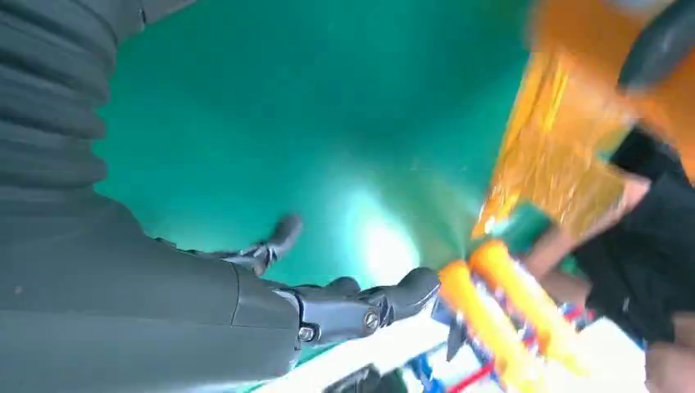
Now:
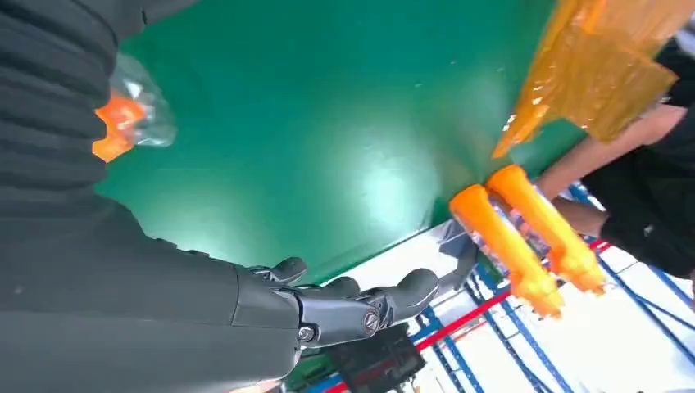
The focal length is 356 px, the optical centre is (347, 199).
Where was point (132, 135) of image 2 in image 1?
hidden
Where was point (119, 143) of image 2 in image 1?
hidden
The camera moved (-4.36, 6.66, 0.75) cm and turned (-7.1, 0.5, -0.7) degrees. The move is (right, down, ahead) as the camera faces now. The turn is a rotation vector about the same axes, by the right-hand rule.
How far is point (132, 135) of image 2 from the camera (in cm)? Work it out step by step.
Match in image 1: hidden, so can't triangulate
Depth by eye ≈ 22.7 cm
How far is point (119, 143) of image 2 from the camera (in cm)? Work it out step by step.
Match in image 1: hidden, so can't triangulate
Depth by eye ≈ 22.7 cm
